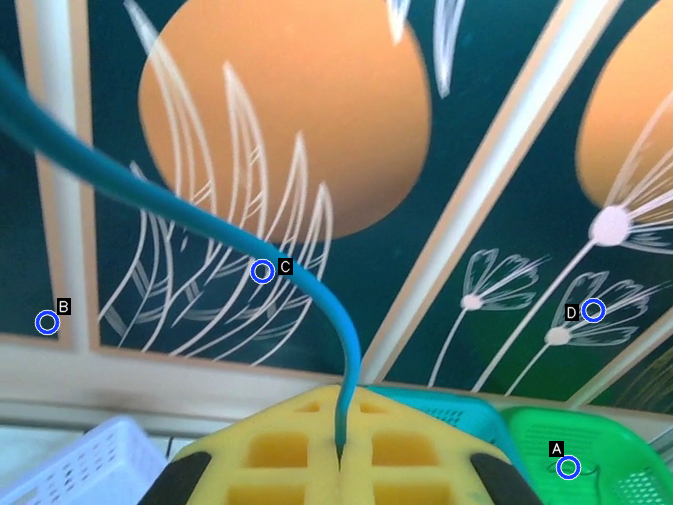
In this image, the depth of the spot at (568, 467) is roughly 26.3 in.
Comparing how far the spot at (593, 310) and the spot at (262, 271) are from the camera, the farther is the spot at (593, 310).
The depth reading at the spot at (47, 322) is 17.4 in.
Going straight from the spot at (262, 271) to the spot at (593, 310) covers 15.8 in.
